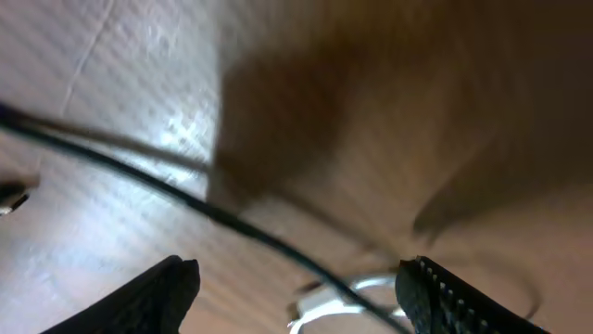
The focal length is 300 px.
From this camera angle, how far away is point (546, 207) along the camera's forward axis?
97 mm

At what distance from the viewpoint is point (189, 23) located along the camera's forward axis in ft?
0.23

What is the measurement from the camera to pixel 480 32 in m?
0.07

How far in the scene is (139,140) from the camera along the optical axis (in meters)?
0.09

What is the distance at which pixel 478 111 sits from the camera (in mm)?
79

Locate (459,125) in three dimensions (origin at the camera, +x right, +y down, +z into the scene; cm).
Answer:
(4.3, -1.1, 8.1)

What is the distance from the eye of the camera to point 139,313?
0.228 feet

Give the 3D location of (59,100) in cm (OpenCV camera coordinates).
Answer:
(-6.5, -1.8, 8.1)

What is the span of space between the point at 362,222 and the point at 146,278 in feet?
0.22

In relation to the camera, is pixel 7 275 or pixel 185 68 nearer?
pixel 185 68

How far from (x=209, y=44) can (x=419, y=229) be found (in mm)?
88

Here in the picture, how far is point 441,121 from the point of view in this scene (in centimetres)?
8.1

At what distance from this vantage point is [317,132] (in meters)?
0.08

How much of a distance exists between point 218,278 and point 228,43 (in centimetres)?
9.5

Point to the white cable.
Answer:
[324, 302]

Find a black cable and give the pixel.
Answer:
[186,197]

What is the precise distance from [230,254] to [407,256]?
68 millimetres

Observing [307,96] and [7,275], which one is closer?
[307,96]

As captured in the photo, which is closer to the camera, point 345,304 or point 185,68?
point 185,68
